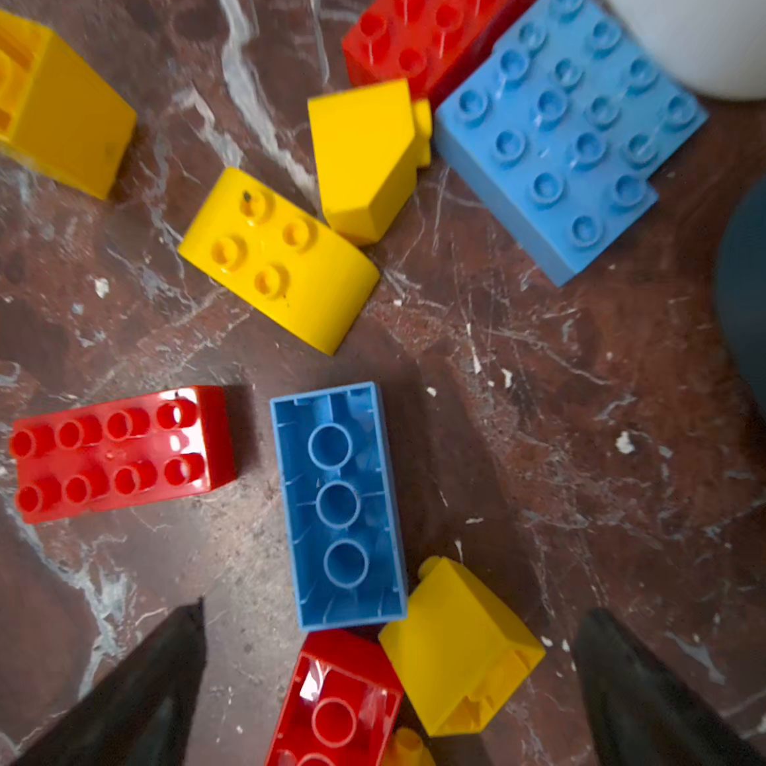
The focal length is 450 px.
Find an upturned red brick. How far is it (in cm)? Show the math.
Location: (337, 700)
Edges: (287, 693), (395, 722)
Apparent size = sqrt((395 - 287)^2 + (722 - 693)^2) = 112 px
Actual size ≈ 3.3 cm
Depth = focal length * actual size / apparent size = 450 * 3.3 / 112 = 13.3 cm
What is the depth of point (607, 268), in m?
0.149
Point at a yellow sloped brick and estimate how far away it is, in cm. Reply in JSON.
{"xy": [456, 642], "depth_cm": 12.7}
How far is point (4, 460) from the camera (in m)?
0.164
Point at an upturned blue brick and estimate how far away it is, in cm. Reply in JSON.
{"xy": [340, 505], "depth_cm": 13.6}
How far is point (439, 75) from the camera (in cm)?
13.8
